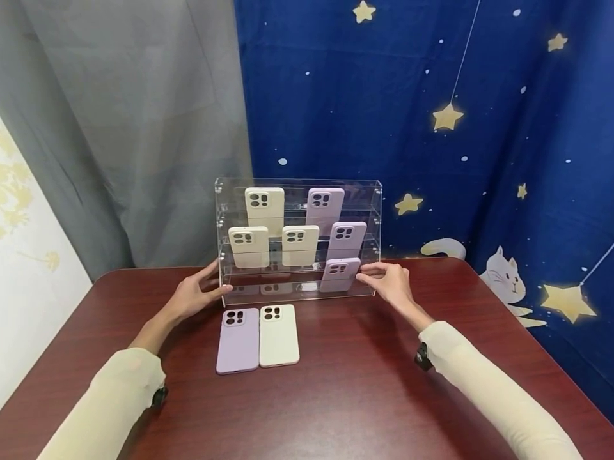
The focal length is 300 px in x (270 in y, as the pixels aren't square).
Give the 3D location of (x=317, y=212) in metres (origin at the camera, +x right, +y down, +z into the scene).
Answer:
(0.022, -0.042, 0.654)

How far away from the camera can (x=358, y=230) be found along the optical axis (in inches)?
25.37

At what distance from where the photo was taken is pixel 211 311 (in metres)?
0.69

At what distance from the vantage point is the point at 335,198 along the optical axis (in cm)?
63.1

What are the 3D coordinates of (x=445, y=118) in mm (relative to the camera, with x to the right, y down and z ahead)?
(305, -276, 637)

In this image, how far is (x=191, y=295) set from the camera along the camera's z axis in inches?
23.88

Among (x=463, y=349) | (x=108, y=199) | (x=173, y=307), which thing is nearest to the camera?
(x=463, y=349)

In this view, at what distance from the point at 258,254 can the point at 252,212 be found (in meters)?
0.24

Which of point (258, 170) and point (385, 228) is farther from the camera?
point (385, 228)

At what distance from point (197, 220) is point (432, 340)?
23.07 inches

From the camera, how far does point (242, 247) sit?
25.30 inches

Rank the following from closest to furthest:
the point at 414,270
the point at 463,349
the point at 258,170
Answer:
the point at 463,349
the point at 258,170
the point at 414,270

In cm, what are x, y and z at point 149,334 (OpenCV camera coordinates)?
(-25.1, 18.6, 51.8)

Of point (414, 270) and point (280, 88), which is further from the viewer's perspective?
point (414, 270)

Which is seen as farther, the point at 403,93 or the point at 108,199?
the point at 108,199

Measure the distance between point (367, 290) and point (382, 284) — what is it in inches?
7.13

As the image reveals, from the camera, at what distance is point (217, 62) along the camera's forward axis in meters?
0.56

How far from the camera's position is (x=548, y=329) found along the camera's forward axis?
0.63m

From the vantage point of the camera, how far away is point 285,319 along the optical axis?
668mm

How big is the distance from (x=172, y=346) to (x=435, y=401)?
1.650ft

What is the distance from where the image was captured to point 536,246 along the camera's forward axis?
614mm

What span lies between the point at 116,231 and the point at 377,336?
26.99 inches

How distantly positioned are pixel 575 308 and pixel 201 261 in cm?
88.7
